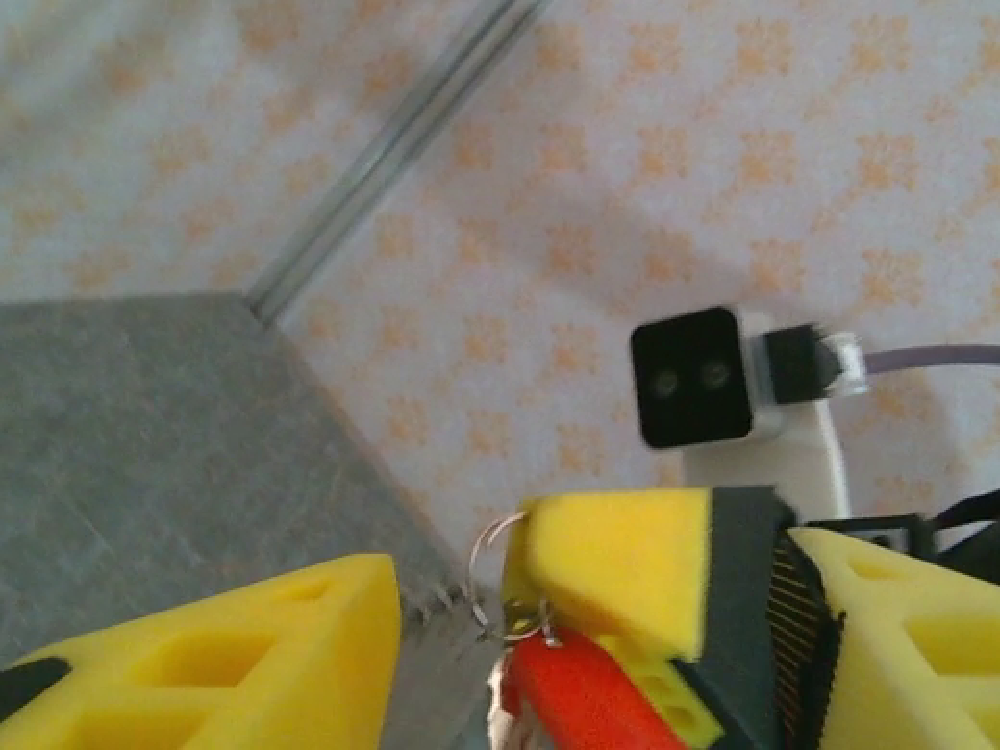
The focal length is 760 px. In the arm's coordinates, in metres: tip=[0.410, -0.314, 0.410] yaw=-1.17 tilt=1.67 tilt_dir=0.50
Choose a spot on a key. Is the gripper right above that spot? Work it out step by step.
Key: at (574, 695)
Where the gripper would land: below the picture
Error right in the picture ≈ 0.037 m
Error up in the picture ≈ 0.036 m
Picture right, in the arm's axes = (cos(yaw), sin(yaw)) = (cos(-1.17), sin(-1.17)) = (0.390, -0.921)
Picture up, in the arm's axes = (-sin(yaw), cos(yaw)) = (0.921, 0.390)
Move = error right × picture right + error up × picture up = 0.037 × (0.390, -0.921) + 0.036 × (0.921, 0.390) = (0.048, -0.020) m
New position = tip + move = (0.410, -0.314) + (0.048, -0.020) = (0.458, -0.334) m
Distance to move = √(0.048² + (-0.020)²) = 0.052 m
Lined up (within 0.02 m)? 0.052 ≥ 0.02, so no
